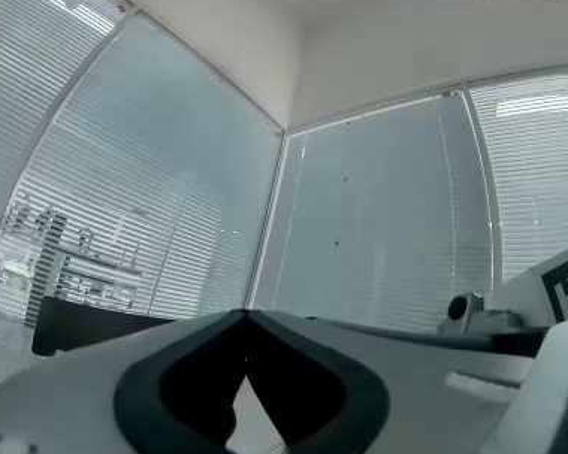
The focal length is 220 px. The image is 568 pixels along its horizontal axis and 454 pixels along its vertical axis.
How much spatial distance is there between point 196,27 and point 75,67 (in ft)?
2.40

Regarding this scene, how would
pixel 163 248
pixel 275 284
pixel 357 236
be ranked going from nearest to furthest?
pixel 163 248 < pixel 357 236 < pixel 275 284

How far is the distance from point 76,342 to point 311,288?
3.388ft

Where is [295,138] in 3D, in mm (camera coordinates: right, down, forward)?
(89, -611, 1490)

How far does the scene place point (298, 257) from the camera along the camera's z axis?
3.996 feet

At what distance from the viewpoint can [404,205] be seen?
0.99 meters

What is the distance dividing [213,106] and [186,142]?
0.922 feet

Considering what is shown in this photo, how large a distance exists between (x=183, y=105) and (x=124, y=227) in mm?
637

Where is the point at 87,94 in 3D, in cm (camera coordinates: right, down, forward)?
(-73.6, -49.8, 56.9)

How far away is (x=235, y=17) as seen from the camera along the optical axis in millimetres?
1121

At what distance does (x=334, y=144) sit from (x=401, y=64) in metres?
0.69

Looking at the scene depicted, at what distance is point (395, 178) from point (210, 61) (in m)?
1.15

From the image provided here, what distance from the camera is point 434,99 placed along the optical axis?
3.296 feet

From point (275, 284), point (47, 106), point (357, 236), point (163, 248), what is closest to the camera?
point (47, 106)

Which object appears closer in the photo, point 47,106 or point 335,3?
point 47,106

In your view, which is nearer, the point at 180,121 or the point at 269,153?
the point at 180,121

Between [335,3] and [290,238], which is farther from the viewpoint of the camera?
[335,3]

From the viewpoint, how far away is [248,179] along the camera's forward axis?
1275mm

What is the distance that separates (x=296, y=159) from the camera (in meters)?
1.43

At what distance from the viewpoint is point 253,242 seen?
1.32 m

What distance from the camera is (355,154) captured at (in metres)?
1.20

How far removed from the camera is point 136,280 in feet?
2.60

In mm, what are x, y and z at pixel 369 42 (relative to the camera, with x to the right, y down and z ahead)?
(694, -1337, 1341)
